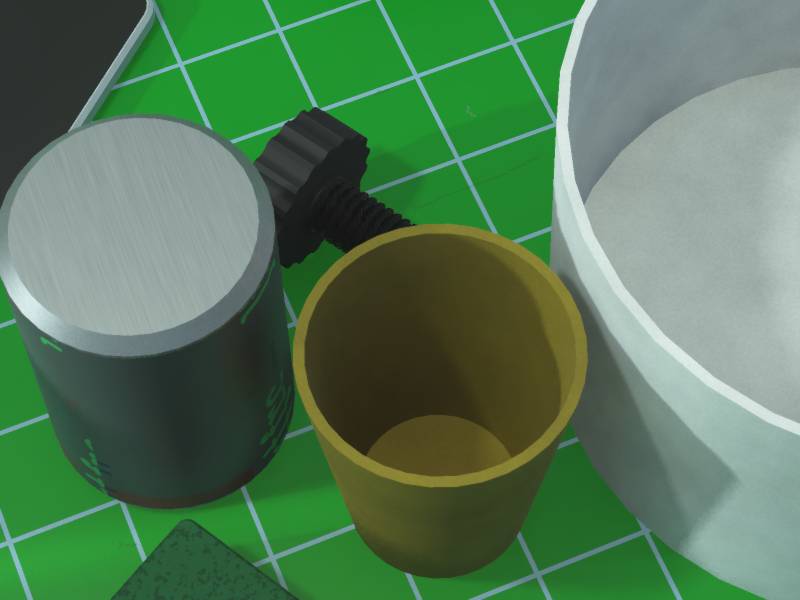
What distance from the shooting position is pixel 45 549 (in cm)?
66.6

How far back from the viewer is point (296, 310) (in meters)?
0.703

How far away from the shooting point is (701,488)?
61.5 cm

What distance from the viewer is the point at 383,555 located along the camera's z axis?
655 mm

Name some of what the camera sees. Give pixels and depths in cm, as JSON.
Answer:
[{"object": "cup", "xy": [439, 389], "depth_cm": 66.9}]

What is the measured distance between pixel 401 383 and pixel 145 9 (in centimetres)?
17.0

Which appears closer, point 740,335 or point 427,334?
point 427,334

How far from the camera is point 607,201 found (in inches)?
28.16

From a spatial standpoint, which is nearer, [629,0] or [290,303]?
[629,0]

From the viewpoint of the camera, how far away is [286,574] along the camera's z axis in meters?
0.661

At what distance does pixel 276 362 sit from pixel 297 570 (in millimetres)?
68

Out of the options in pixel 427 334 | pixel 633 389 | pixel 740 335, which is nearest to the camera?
pixel 633 389

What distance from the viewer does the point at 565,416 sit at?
1.903ft

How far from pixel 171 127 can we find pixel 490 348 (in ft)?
0.371

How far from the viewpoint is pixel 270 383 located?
2.087 ft

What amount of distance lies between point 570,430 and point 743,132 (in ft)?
0.392

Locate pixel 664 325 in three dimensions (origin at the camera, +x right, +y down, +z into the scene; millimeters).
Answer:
(82, 8, 694)

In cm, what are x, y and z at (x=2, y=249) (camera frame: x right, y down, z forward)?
(-10.4, -1.3, 59.0)
